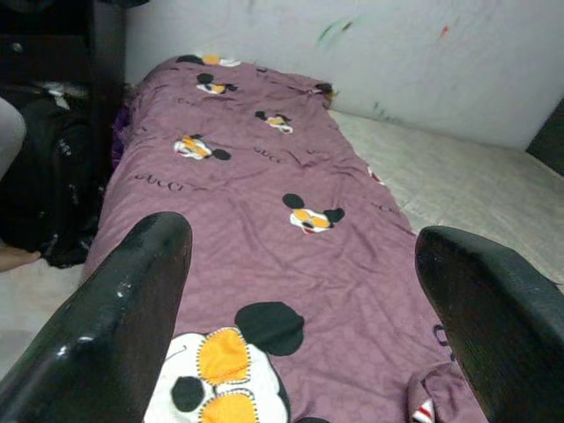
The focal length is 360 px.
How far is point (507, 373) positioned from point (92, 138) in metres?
1.143

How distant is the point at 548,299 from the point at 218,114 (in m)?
1.046

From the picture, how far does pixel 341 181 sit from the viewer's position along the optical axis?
929 mm

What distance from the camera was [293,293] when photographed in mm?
583

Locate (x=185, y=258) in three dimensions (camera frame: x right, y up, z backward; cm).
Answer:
(-2.7, -1.3, -9.8)

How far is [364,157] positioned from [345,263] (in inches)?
22.75

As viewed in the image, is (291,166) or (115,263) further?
(291,166)

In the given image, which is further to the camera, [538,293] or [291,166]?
[291,166]

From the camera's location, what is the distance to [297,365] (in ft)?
1.564

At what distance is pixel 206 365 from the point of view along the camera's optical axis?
1.464 ft

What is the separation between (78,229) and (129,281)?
1117 mm

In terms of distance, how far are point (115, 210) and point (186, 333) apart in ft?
1.001

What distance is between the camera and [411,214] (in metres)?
0.939

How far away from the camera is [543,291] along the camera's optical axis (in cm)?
6.5

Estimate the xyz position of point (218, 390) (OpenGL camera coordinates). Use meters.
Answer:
(-0.079, -0.210, -0.425)

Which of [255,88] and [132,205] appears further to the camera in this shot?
[255,88]

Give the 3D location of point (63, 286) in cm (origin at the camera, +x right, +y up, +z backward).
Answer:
(-58.9, -19.8, -95.6)

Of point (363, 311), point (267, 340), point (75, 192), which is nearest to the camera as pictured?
point (267, 340)

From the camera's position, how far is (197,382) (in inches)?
16.81

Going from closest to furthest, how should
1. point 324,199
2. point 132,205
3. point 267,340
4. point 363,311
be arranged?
1. point 267,340
2. point 363,311
3. point 132,205
4. point 324,199

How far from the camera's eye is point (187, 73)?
1.164m

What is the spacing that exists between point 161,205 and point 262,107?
0.608 metres

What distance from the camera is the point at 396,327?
57.7cm
